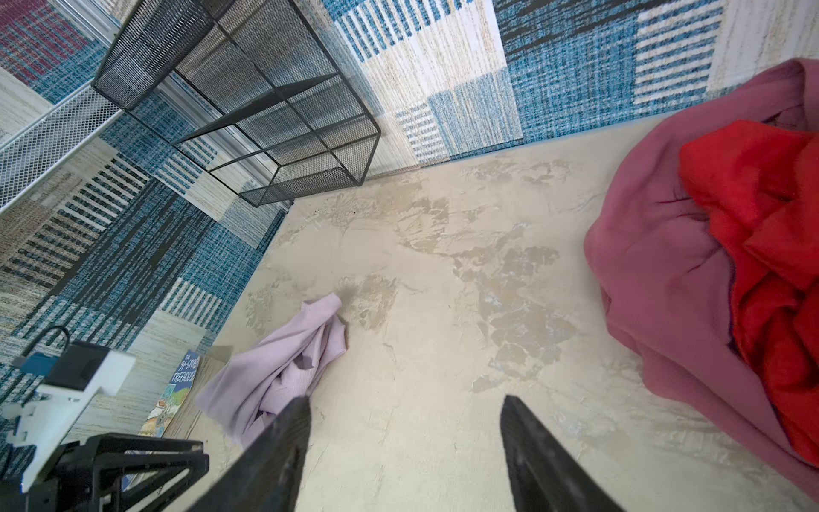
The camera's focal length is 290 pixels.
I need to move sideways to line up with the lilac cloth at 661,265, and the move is 18.5 cm right.
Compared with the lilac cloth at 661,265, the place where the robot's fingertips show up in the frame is lower.
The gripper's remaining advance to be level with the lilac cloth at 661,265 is 11.6 cm.
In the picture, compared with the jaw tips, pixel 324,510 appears lower.
